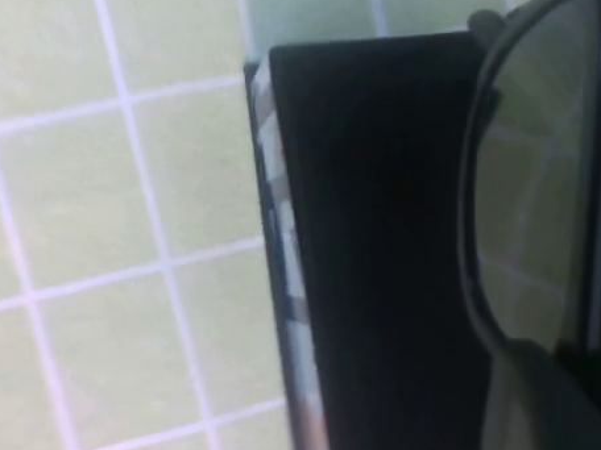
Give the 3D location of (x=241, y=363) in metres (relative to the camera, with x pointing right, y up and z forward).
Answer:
(-0.017, -0.041, 0.235)

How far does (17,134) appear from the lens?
0.226 m

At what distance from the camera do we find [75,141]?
229mm

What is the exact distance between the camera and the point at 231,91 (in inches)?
9.36

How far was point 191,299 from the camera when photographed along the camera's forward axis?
0.233m

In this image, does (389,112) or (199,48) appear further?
(199,48)

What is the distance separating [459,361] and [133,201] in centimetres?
10.2

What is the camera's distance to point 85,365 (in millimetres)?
228

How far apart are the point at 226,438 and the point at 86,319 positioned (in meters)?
0.054

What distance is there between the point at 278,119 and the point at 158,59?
0.053 metres

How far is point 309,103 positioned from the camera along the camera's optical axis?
7.96 inches

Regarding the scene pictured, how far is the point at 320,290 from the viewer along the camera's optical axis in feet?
0.655

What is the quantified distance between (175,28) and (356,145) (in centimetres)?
7.0

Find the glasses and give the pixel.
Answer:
(530, 204)

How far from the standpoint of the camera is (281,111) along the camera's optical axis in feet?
0.661

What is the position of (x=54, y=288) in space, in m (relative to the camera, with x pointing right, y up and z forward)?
(-0.071, -0.018, 0.227)

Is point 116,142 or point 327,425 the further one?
point 116,142
